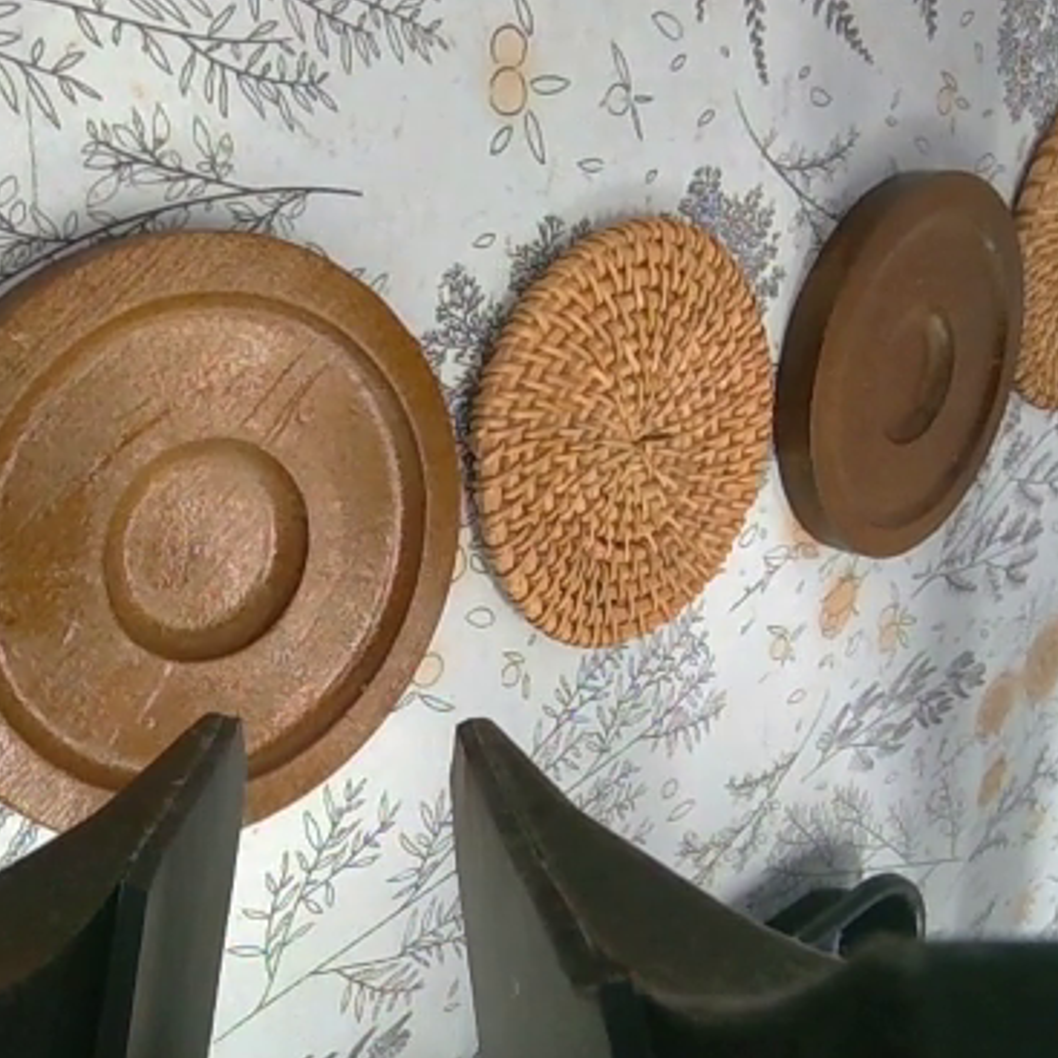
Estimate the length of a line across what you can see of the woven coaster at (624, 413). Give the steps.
True size ~ 9.7 cm
Edge pixels: (622, 226), (622, 641)
Size in pixels = 641 - 226 = 415 px
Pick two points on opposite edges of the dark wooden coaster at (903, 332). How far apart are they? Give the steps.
True size ~ 10.4 cm
Edge pixels: (853, 548), (942, 173)
Size in pixels = sqrt((942 - 853)**2 + (548 - 173)**2) = 385 px
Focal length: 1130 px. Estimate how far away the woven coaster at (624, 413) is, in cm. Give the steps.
Distance = focal length * true size / size in pixels = 1130 * 9.7 / 415 = 26.4 cm
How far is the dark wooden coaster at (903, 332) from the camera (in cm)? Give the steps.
Distance = focal length * true size / size in pixels = 1130 * 10.4 / 385 = 30.5 cm
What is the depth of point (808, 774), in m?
0.363
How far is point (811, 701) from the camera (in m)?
0.351
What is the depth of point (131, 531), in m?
0.191
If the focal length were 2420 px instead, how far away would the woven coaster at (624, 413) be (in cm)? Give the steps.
Distance = focal length * true size / size in pixels = 2420 * 9.7 / 415 = 56.6 cm
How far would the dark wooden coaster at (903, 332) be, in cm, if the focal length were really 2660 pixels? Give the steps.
Distance = focal length * true size / size in pixels = 2660 * 10.4 / 385 = 71.9 cm
